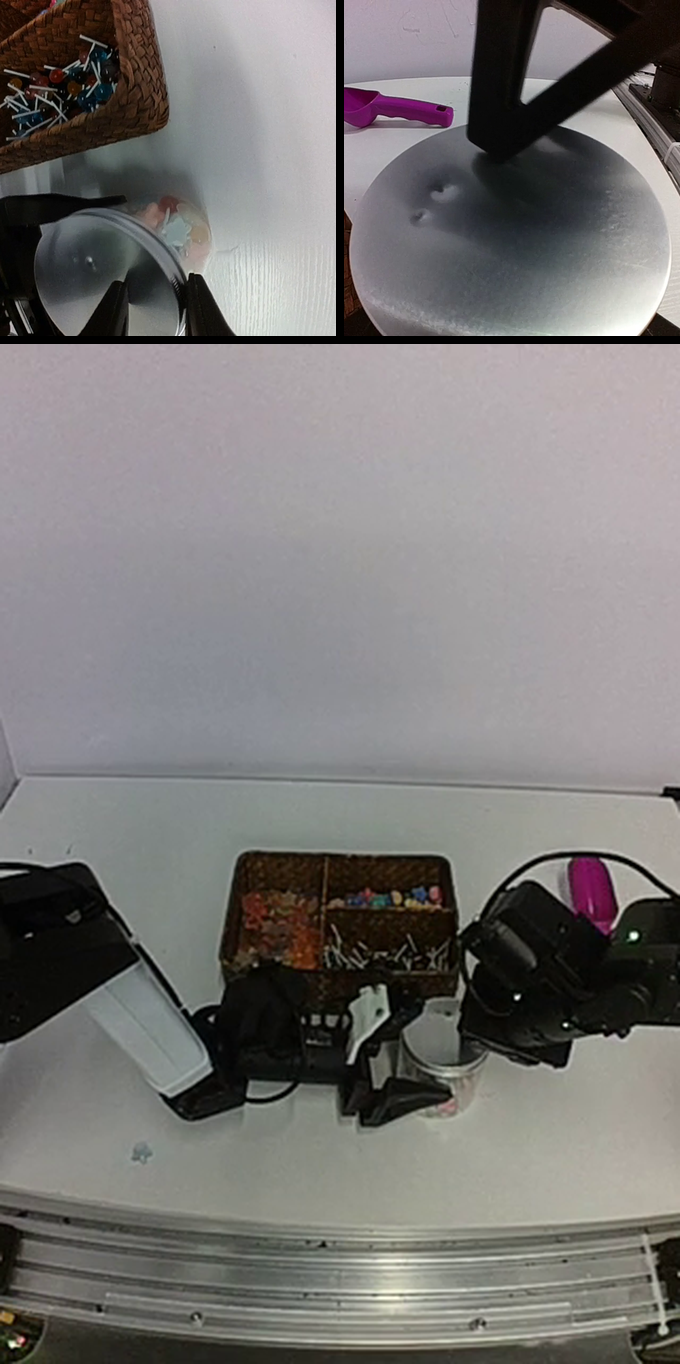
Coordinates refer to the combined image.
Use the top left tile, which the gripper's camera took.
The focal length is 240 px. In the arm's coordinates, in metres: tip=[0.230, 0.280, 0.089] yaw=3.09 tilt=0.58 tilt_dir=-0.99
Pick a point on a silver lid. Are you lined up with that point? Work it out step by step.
Silver lid: pixel (97, 274)
Spot straight below the gripper: (149, 291)
Gap right in the picture: about -0.026 m
Gap up in the picture: about 0.004 m
Picture right, in the arm's axes = (cos(yaw), sin(yaw)) = (cos(3.09), sin(3.09)) = (-0.999, 0.052)
Picture up, in the arm's axes = (-sin(yaw), cos(yaw)) = (-0.052, -0.999)
Move = gap right * picture right + gap up * picture up = -0.026 * (-0.999, 0.052) + 0.004 * (-0.052, -0.999) = (0.026, -0.005) m
Goal = tip + move = (0.230, 0.280) + (0.026, -0.005) = (0.256, 0.275) m
Length of the move = sqrt(0.026^2 + (-0.005)^2) = 0.026 m
Lined up (within 0.02 m)? 0.026 >= 0.02, so no
